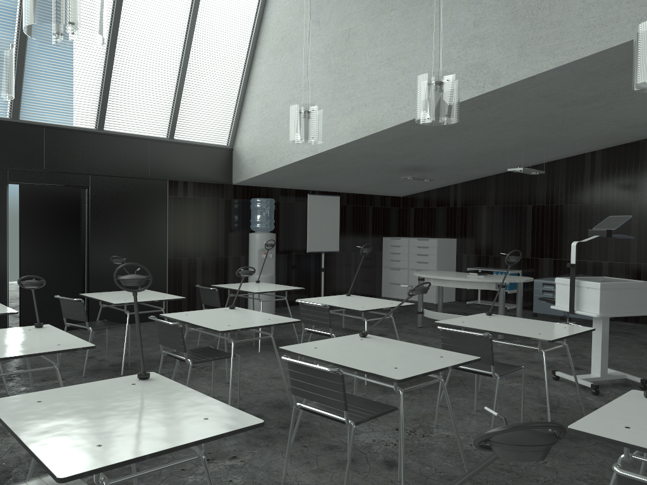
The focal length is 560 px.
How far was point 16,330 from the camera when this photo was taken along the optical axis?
3630mm

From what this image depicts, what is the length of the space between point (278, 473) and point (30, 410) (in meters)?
1.46

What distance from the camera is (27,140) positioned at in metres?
6.65

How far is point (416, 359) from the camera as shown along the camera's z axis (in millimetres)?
2974

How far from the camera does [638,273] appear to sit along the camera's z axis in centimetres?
809

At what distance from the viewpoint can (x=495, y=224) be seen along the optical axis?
9.77 m

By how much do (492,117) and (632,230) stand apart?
345cm

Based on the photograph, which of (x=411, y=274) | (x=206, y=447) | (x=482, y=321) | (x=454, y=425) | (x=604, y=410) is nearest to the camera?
(x=206, y=447)

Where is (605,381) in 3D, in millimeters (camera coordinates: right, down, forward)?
(2532, 1245, 5029)

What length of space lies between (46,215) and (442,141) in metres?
4.93

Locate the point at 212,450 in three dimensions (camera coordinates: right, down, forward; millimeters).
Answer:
(-671, 1260, 3390)

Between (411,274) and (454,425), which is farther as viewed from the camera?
(411,274)

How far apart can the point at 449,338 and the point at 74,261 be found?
17.1 ft

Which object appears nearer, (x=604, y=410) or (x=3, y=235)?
(x=604, y=410)

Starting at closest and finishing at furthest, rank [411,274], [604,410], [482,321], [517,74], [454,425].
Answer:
1. [604,410]
2. [454,425]
3. [482,321]
4. [517,74]
5. [411,274]

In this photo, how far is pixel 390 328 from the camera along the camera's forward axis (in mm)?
7544

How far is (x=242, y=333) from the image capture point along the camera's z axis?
702cm

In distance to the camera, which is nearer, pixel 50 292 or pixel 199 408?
pixel 199 408

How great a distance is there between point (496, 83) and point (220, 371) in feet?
12.3

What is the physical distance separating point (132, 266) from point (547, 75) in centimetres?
556

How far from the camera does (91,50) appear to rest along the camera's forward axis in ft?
22.5

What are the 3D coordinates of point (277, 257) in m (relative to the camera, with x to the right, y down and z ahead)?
(-0.75, 0.25, 9.22)

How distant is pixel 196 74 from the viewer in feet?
25.7
